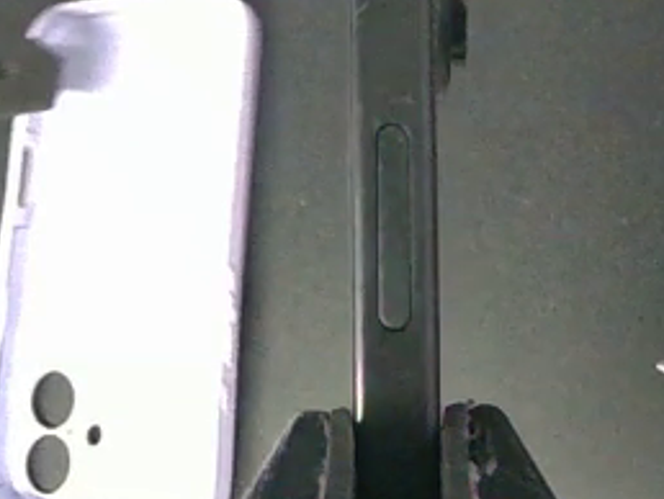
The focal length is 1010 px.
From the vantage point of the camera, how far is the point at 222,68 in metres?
0.290

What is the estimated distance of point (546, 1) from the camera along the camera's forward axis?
25.4cm

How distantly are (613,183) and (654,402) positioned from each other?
5.1cm

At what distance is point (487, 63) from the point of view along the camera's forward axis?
10.18 inches

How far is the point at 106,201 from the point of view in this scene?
0.984ft

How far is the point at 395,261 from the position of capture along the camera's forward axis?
3.46 inches

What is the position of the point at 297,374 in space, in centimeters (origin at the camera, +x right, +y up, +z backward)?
(-0.9, -3.2, -27.0)

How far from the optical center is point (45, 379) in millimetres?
303

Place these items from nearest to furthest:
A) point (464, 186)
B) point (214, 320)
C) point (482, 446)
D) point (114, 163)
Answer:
point (482, 446), point (464, 186), point (214, 320), point (114, 163)

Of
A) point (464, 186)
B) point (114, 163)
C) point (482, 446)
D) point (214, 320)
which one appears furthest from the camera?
point (114, 163)

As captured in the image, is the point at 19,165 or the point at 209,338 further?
the point at 19,165

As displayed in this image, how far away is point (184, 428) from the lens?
0.280 metres

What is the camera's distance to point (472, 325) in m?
0.252

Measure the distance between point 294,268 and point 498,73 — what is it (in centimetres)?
7.5

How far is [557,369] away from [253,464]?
84 millimetres

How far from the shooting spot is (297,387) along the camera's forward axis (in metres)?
0.269

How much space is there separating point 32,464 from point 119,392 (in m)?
0.037

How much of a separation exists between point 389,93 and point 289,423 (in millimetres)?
190

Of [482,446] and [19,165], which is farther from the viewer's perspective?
[19,165]

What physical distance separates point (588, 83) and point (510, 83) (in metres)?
0.020

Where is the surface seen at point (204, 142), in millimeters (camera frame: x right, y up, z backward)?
(-36, 31, -290)

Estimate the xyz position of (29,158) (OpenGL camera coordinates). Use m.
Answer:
(-0.093, 0.029, -0.313)

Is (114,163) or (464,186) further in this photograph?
(114,163)
